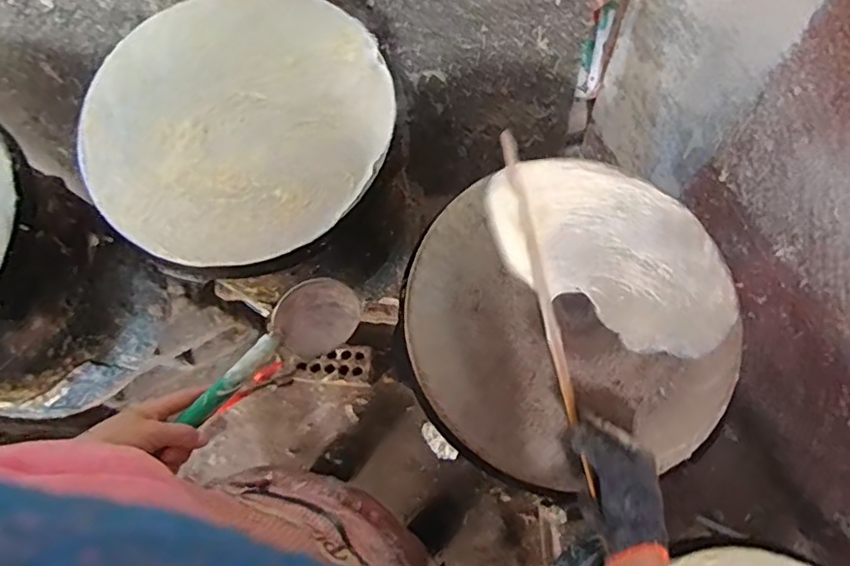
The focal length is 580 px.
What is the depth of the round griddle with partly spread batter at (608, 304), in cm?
66.7
